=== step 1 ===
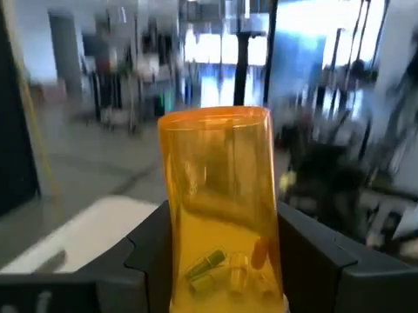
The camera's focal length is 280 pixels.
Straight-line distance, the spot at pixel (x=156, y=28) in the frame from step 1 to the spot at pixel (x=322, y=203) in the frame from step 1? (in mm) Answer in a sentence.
I'd say 4137 mm.

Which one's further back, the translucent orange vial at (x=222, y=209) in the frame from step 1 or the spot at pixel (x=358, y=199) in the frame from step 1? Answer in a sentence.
The farther one is the spot at pixel (x=358, y=199) in the frame from step 1.

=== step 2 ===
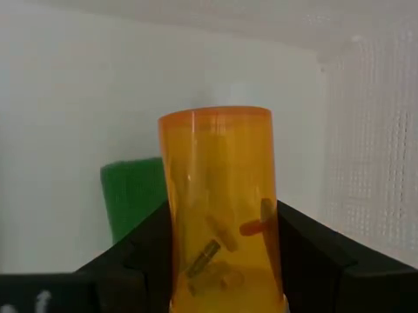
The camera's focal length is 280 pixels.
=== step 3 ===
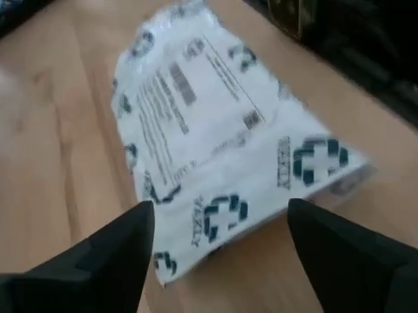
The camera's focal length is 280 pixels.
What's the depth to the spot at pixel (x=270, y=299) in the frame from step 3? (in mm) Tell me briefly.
154 mm, roughly.

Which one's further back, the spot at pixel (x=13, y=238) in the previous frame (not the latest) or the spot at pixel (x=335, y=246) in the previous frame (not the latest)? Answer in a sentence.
It would be the spot at pixel (x=13, y=238) in the previous frame (not the latest).

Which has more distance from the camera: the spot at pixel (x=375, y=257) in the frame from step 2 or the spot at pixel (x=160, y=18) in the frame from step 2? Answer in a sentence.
The spot at pixel (x=160, y=18) in the frame from step 2 is further.

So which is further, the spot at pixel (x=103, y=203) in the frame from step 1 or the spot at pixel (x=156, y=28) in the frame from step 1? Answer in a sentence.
I'd go with the spot at pixel (x=156, y=28) in the frame from step 1.

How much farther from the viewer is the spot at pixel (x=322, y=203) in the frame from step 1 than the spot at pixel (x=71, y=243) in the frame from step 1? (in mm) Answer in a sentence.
Depth difference is 78 mm.

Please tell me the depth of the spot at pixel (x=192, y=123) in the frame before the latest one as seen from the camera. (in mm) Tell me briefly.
Estimated at 81 mm.

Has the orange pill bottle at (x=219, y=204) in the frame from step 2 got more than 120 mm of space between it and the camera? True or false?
false

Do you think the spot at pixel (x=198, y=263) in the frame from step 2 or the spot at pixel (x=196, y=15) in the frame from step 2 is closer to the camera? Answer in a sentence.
The spot at pixel (x=198, y=263) in the frame from step 2 is in front.

